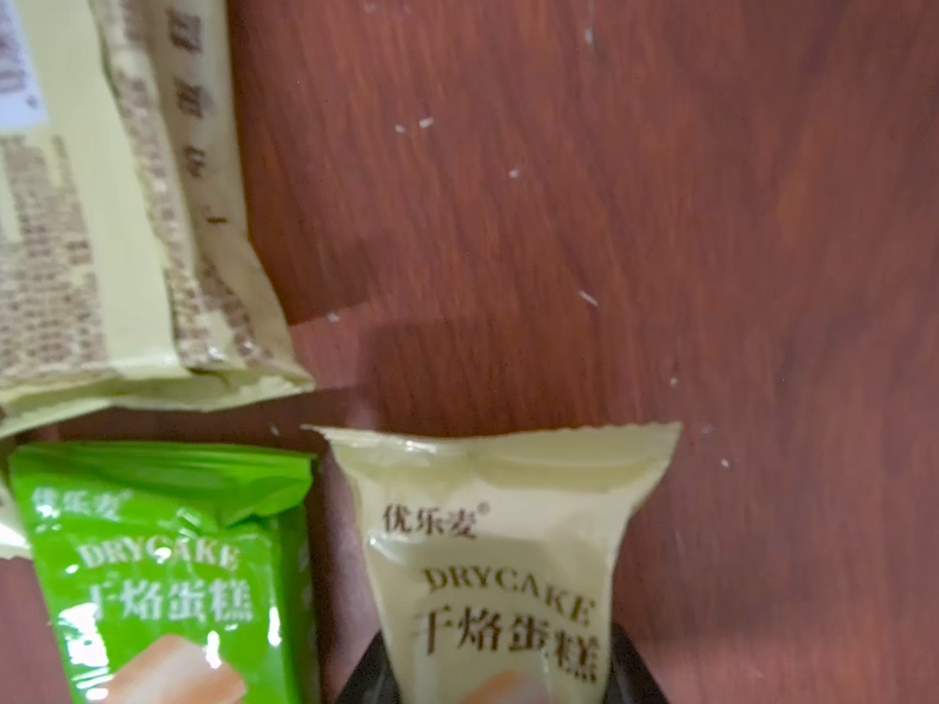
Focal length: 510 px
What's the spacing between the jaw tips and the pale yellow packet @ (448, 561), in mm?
37 mm.
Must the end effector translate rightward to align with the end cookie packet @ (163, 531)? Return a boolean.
False
